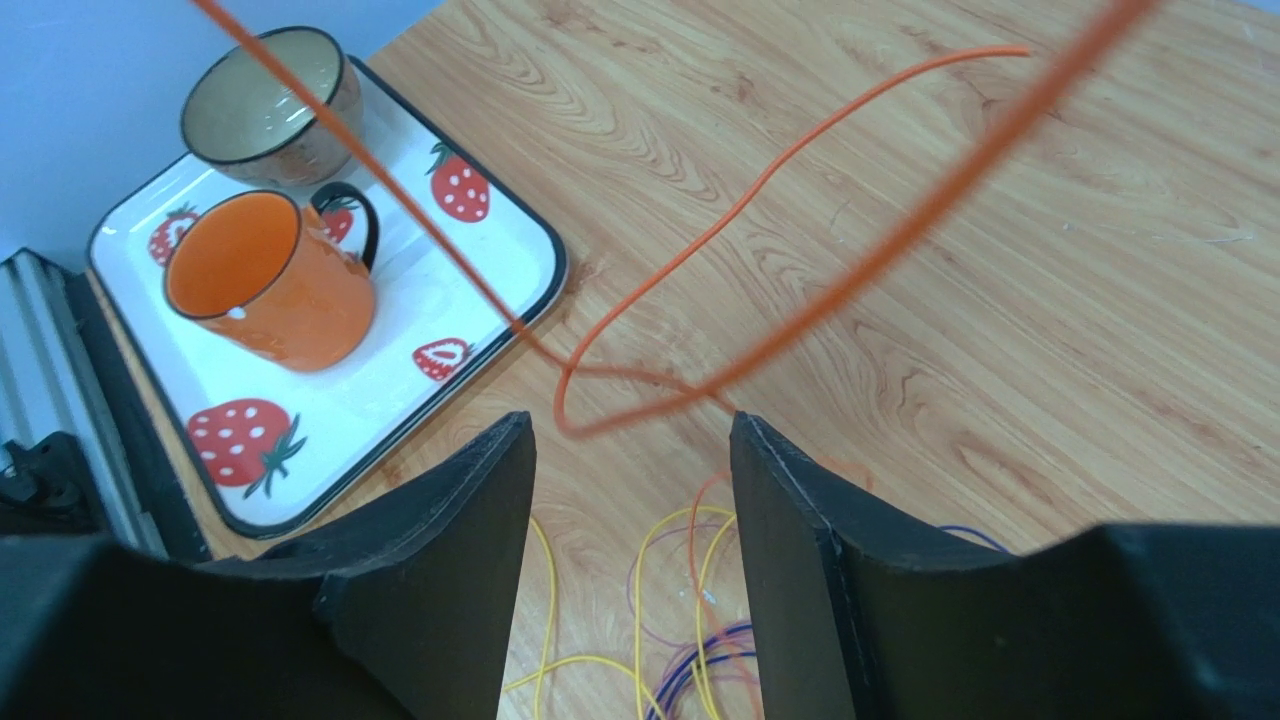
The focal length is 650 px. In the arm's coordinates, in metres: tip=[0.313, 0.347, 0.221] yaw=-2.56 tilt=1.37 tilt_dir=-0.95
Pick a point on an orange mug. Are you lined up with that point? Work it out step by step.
Orange mug: at (246, 261)
Where the gripper would land if lowered vertically: (707, 575)
Gap right in the picture ~ -0.284 m
Gap up in the picture ~ 0.195 m
Picture right, in the arm's axes = (cos(yaw), sin(yaw)) = (cos(-2.56), sin(-2.56)) = (-0.836, -0.549)
Picture up, in the arm's axes = (-sin(yaw), cos(yaw)) = (0.549, -0.836)
Move = gap right * picture right + gap up * picture up = -0.284 * (-0.836, -0.549) + 0.195 * (0.549, -0.836) = (0.344, -0.007) m
Target = tip + move = (0.313, 0.347) + (0.344, -0.007) = (0.657, 0.340) m
Distance to move = sqrt(0.344**2 + (-0.007)**2) = 0.344 m
Lined up (within 0.02 m)? 0.344 >= 0.02, so no
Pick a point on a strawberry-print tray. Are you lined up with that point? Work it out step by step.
Strawberry-print tray: at (286, 431)
Where the gripper would land if lowered vertically: (707, 575)
Gap right in the picture ~ -0.265 m
Gap up in the picture ~ 0.095 m
Picture right, in the arm's axes = (cos(yaw), sin(yaw)) = (cos(-2.56), sin(-2.56)) = (-0.836, -0.549)
Picture up, in the arm's axes = (-sin(yaw), cos(yaw)) = (0.549, -0.836)
Move = gap right * picture right + gap up * picture up = -0.265 * (-0.836, -0.549) + 0.095 * (0.549, -0.836) = (0.274, 0.066) m
Target = tip + move = (0.313, 0.347) + (0.274, 0.066) = (0.587, 0.413) m
Distance to move = sqrt(0.274**2 + 0.066**2) = 0.282 m
Lined up (within 0.02 m)? 0.282 >= 0.02, so no
